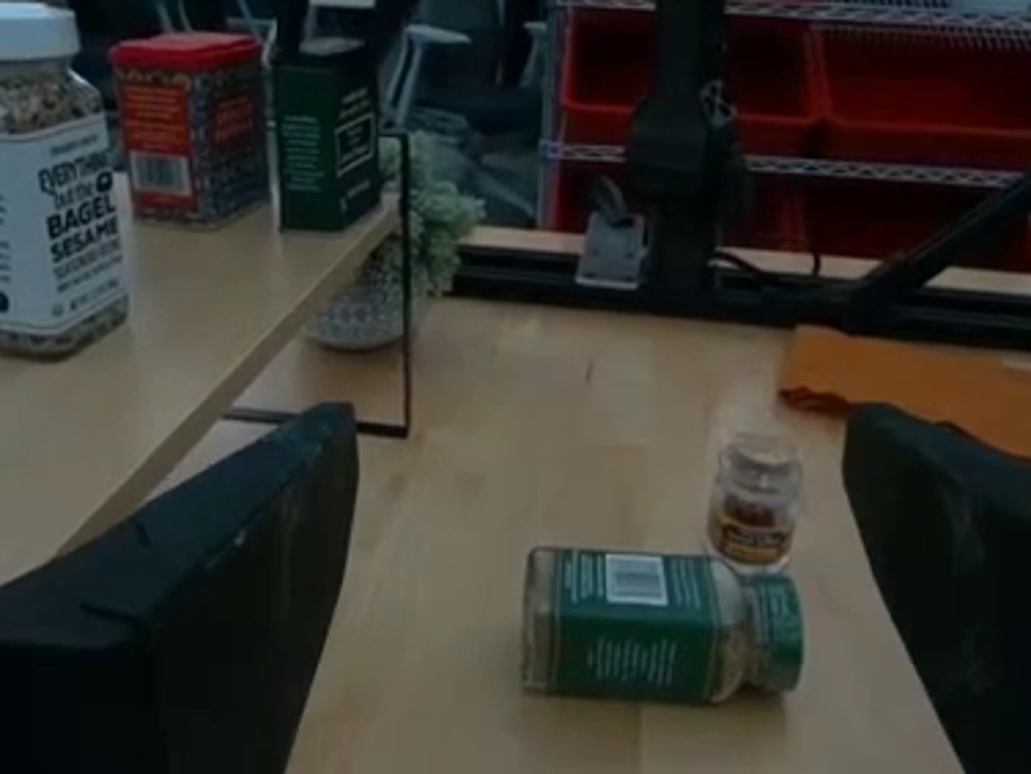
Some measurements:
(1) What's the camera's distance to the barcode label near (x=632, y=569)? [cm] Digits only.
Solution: 35.6
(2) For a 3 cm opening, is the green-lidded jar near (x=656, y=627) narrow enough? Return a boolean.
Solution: False
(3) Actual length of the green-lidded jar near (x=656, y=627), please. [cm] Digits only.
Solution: 10.5
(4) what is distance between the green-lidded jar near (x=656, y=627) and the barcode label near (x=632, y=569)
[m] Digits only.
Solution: 0.028
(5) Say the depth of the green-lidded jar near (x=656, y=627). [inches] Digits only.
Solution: 13.1
